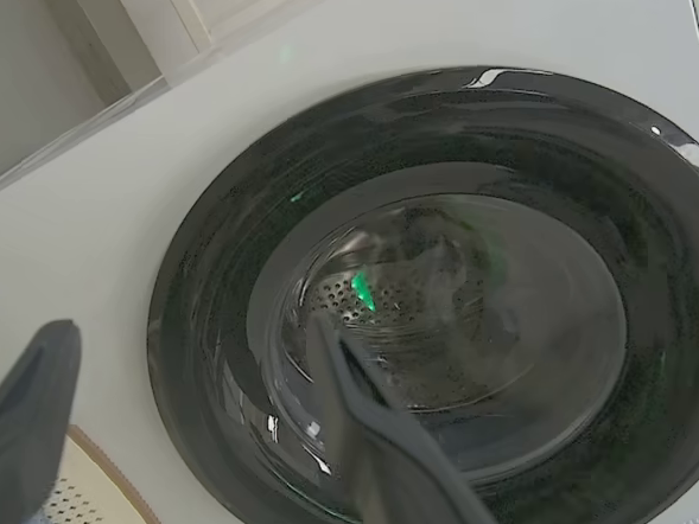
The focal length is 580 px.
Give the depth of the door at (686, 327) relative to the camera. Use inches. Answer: Roughly 18.8 inches from the viewpoint.
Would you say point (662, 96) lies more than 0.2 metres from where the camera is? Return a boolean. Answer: true
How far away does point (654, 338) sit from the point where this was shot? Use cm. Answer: About 49.2 centimetres.
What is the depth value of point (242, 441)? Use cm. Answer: The depth is 50.7 centimetres.
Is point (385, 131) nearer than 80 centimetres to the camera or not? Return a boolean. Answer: true
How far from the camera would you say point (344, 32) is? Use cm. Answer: Roughly 36.6 centimetres from the viewpoint.
